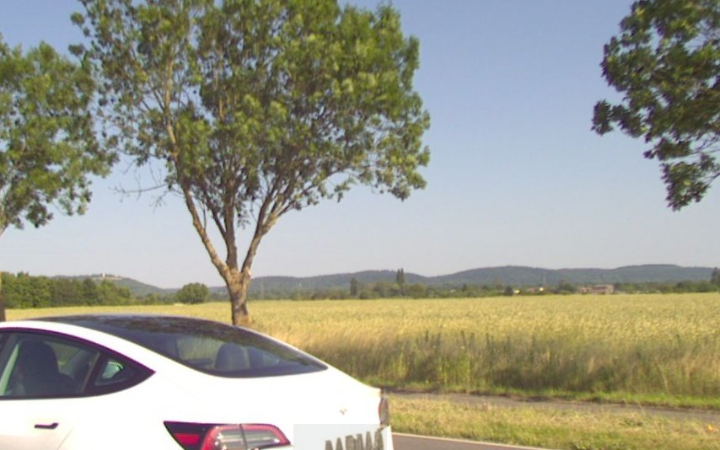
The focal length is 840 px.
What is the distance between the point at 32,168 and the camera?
3663 cm

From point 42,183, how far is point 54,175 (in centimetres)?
119

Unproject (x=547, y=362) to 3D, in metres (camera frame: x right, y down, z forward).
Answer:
(4.06, 2.99, 19.30)

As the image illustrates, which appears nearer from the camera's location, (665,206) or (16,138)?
(665,206)

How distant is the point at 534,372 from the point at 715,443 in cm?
929

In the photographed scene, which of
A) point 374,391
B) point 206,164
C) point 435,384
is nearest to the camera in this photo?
point 374,391

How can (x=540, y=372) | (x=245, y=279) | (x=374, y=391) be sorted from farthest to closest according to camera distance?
(x=245, y=279) > (x=540, y=372) > (x=374, y=391)

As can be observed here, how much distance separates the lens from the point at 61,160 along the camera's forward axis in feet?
112

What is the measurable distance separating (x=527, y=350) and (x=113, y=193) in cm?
1354

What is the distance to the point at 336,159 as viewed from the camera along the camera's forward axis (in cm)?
2563

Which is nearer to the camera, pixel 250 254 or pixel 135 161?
pixel 250 254

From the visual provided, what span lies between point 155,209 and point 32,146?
23.4ft

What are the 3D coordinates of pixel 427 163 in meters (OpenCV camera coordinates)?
(1.89, -1.72, 25.75)

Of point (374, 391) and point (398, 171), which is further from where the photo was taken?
point (398, 171)

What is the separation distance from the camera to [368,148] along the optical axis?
26.1 metres

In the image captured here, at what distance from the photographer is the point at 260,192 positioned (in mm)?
25237

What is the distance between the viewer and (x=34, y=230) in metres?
38.1

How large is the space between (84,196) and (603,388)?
21265 mm

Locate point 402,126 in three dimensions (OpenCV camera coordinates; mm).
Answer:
(1233, -3008, 27607)

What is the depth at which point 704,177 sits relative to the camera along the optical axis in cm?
1883

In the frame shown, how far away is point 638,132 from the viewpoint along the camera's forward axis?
19597mm

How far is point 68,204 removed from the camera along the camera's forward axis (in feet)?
104

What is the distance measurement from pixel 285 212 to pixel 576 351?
882cm
